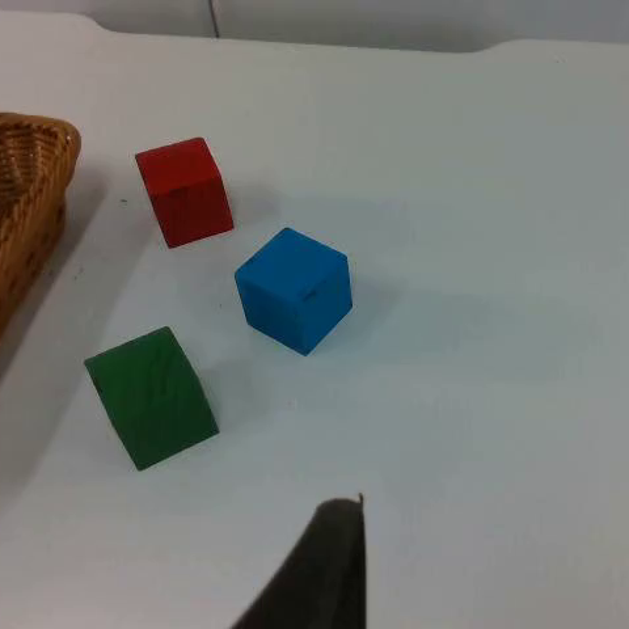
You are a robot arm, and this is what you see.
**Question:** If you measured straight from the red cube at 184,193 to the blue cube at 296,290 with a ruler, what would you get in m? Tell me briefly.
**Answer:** 0.129 meters or so.

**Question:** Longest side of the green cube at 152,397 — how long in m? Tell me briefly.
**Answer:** Approximately 0.069 meters.

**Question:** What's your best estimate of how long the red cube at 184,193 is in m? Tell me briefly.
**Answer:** Around 0.068 meters, longest side.

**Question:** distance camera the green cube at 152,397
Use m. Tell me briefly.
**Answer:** 0.424 meters, roughly.

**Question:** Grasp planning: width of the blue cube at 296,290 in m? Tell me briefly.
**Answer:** Around 0.074 meters, I'd say.

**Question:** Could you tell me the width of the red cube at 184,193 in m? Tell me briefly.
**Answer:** Around 0.048 meters across.

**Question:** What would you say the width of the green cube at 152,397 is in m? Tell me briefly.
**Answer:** My estimate is 0.049 meters.

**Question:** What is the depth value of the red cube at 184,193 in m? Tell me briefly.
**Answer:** Somewhere near 0.541 meters.

